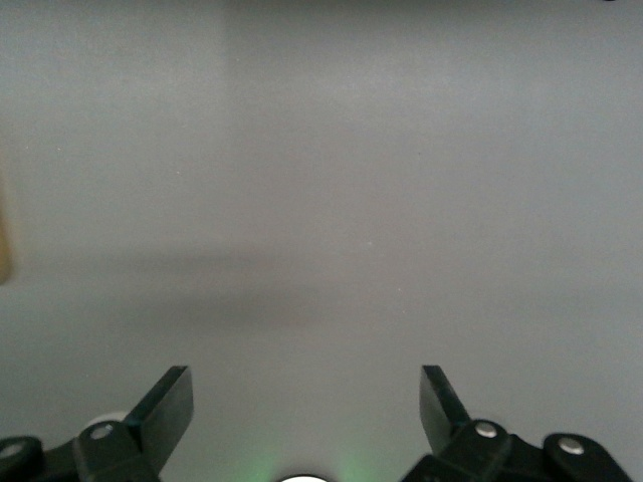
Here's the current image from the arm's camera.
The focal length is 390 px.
1. I'd like the distance from the camera to the spot at 448,301.
A. 38.4 centimeters
B. 24.4 centimeters
C. 15.6 centimeters
D. 60.2 centimeters
D. 60.2 centimeters
2. Need depth of the spot at 202,21 from the camera.
A. 70.1 centimeters
B. 99.1 centimeters
C. 139.9 centimeters
D. 49.6 centimeters
D. 49.6 centimeters
3. I need to know if the spot at 536,296 is closer than 100 centimeters to the camera.
A. Yes
B. No
A. Yes
4. So how far away from us is the spot at 282,326 in this picture?
A. 173.5 centimeters
B. 292.8 centimeters
C. 102.8 centimeters
D. 60.9 centimeters
D. 60.9 centimeters
5. Tell me how far into the scene the spot at 629,280 sits, measured from the camera.
A. 59.8 centimeters
B. 129.2 centimeters
C. 27.7 centimeters
A. 59.8 centimeters
